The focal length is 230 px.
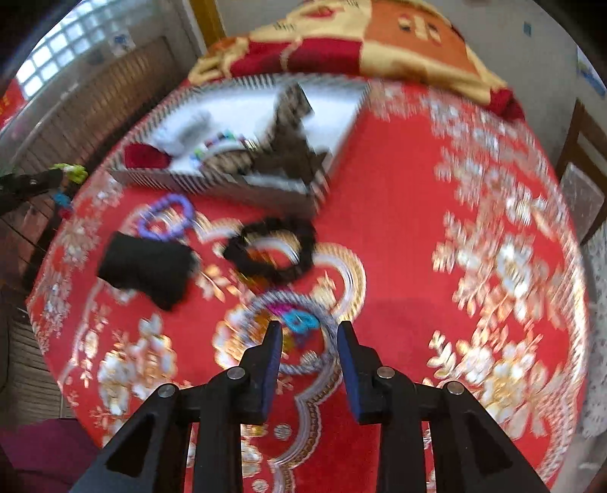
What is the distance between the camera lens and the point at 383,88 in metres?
0.28

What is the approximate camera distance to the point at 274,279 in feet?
0.53

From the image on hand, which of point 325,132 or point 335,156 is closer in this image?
point 335,156

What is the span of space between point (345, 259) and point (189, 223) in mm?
143

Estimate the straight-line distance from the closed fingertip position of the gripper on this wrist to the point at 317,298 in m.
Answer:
0.03

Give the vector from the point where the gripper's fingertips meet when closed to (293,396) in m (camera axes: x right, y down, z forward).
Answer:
(-0.009, 0.044, 0.005)

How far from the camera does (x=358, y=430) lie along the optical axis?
0.392ft

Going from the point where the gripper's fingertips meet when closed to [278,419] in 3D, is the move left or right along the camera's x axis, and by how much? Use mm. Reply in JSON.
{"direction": "left", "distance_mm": 19}

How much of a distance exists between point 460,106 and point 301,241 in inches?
14.69

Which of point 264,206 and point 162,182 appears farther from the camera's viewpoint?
point 162,182

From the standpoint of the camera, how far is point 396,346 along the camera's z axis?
13.9 cm

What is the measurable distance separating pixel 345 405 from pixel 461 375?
0.08 m

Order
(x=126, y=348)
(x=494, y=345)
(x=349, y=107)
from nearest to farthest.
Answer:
(x=494, y=345), (x=126, y=348), (x=349, y=107)

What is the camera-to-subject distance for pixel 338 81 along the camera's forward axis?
9.48 inches

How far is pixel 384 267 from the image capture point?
0.16 metres

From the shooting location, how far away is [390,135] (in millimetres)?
223

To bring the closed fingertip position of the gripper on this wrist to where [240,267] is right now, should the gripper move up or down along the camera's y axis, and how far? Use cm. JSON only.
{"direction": "up", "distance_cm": 3.8}

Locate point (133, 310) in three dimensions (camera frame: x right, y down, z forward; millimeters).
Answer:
(-160, 38, 172)

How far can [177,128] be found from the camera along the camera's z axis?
21.9 cm

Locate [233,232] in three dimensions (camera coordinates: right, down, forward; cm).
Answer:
(-6.1, -3.1, 18.9)

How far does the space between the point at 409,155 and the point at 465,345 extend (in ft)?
0.62

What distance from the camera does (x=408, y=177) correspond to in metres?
0.19

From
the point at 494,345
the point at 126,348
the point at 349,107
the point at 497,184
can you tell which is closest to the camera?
the point at 494,345

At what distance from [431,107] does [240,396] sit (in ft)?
1.30

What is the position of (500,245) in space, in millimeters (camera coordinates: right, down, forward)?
(174, -21, 155)

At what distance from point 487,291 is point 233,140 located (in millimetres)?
306

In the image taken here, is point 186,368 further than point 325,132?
No
